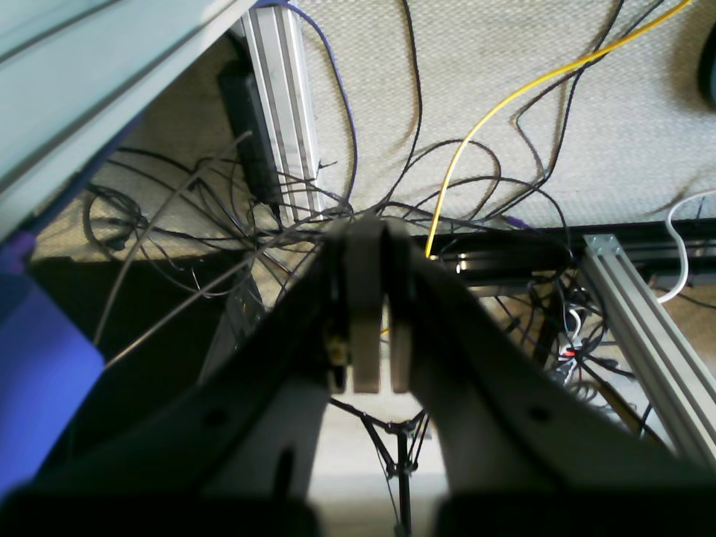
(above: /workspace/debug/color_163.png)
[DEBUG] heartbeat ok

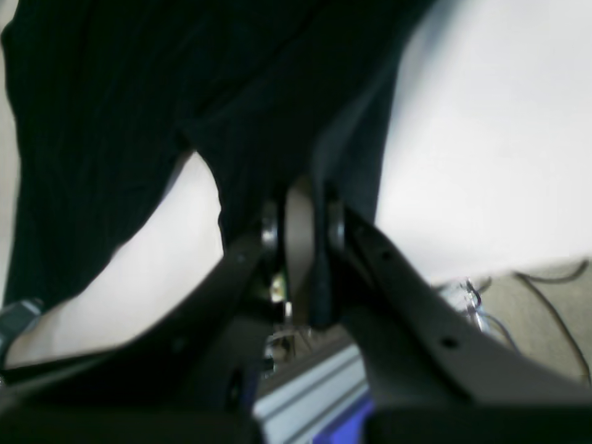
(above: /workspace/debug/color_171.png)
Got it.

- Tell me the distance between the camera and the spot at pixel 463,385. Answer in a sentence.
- Its depth is about 4.7 centimetres.
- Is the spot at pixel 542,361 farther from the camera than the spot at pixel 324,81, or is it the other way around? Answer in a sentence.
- The spot at pixel 542,361 sits farther back.
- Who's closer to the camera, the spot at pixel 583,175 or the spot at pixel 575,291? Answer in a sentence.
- Pretty sure it's the spot at pixel 583,175.
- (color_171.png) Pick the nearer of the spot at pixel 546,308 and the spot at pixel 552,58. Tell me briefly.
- Looks like the spot at pixel 552,58.
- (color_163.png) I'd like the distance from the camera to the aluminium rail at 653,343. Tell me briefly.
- 51.5 centimetres.
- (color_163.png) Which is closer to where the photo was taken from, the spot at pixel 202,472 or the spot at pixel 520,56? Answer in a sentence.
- The spot at pixel 202,472 is closest.
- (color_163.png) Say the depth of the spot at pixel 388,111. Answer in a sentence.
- That's 57.6 centimetres.
